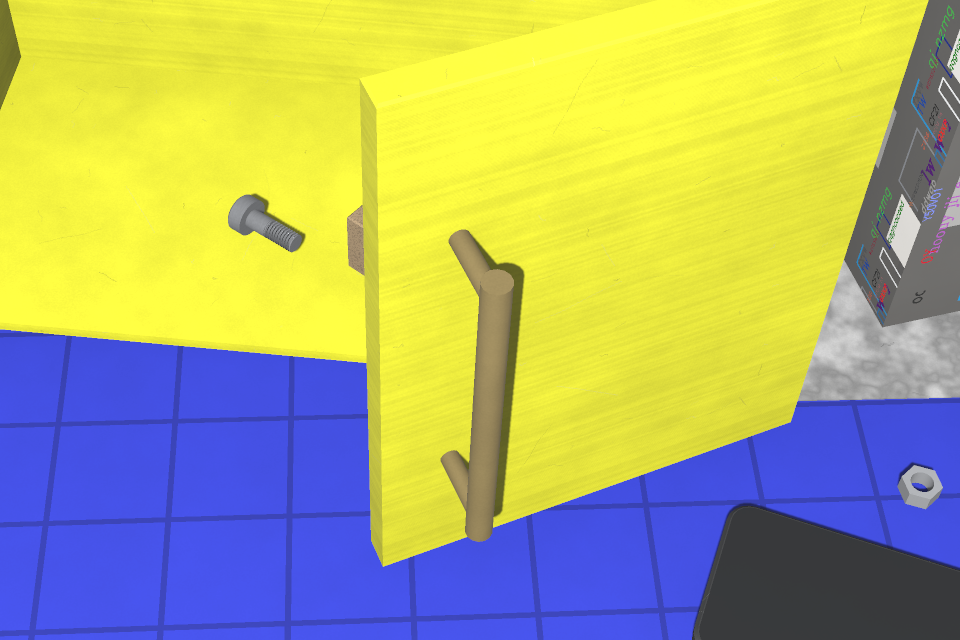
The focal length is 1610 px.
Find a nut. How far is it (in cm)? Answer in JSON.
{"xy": [923, 479], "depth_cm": 72.6}
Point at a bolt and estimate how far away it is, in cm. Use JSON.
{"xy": [257, 221], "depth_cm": 78.6}
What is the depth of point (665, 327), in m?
0.637
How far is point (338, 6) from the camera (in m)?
0.827
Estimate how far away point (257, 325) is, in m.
0.763
